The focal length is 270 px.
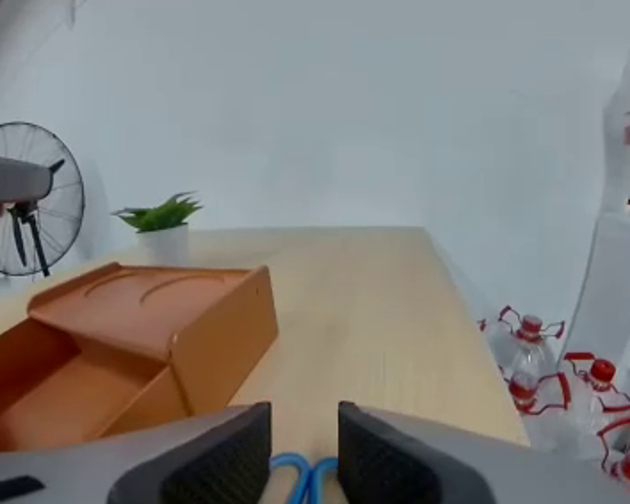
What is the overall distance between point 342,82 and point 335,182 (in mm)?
311

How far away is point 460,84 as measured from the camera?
2.202 ft

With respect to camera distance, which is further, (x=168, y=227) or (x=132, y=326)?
(x=168, y=227)

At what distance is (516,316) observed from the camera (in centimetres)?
74.6

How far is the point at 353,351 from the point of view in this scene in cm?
24.2

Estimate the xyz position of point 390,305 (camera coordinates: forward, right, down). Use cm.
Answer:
(33.1, 9.6, 6.7)

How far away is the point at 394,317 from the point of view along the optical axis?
11.74 inches

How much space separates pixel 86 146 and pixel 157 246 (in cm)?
121.4

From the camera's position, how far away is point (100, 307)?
209 mm

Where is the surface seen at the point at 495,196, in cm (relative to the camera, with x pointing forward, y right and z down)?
(73.0, 54.7, -17.5)

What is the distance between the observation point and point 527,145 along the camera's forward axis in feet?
2.17

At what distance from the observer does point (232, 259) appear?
58.1 cm

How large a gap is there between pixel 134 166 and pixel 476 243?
1376 mm

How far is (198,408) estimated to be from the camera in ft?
0.49

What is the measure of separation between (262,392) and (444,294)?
0.907 feet

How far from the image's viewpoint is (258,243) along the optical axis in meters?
0.71

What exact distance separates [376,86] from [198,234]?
30.67 inches

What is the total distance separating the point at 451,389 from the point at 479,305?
0.79m

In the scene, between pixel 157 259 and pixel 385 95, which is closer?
pixel 157 259

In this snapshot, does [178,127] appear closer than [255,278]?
No

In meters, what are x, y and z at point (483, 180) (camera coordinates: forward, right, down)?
(0.728, 0.503, -0.220)

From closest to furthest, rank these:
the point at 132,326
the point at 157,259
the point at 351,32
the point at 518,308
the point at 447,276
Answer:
1. the point at 132,326
2. the point at 447,276
3. the point at 157,259
4. the point at 351,32
5. the point at 518,308

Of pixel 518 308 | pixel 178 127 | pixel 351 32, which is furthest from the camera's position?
pixel 178 127
